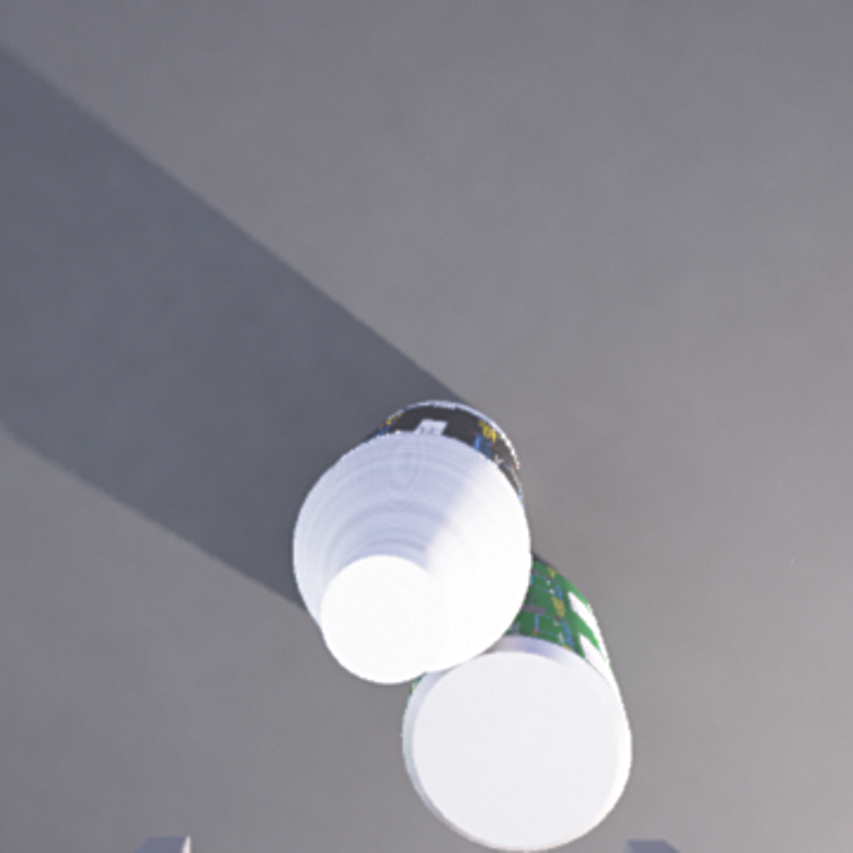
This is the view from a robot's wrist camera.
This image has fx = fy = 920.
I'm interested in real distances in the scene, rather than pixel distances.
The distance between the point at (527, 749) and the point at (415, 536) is 11 centimeters.
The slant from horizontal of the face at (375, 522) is 60 degrees.
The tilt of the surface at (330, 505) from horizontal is 60 degrees.
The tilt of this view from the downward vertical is 8 degrees.
